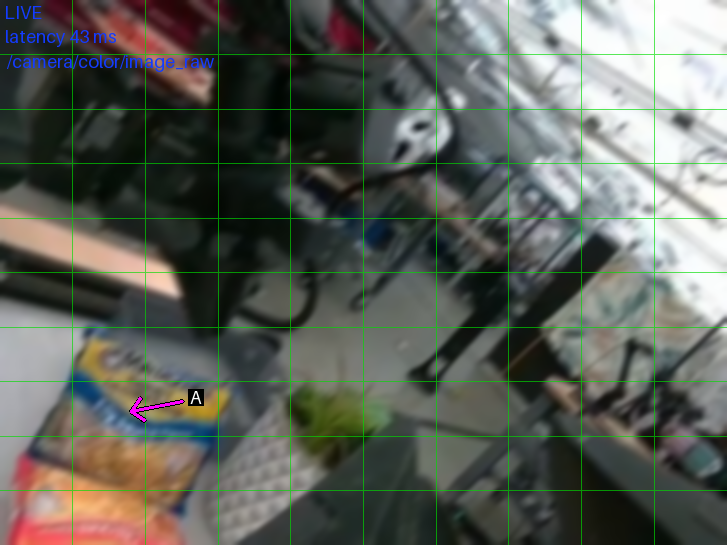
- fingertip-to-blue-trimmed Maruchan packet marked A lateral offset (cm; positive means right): -24
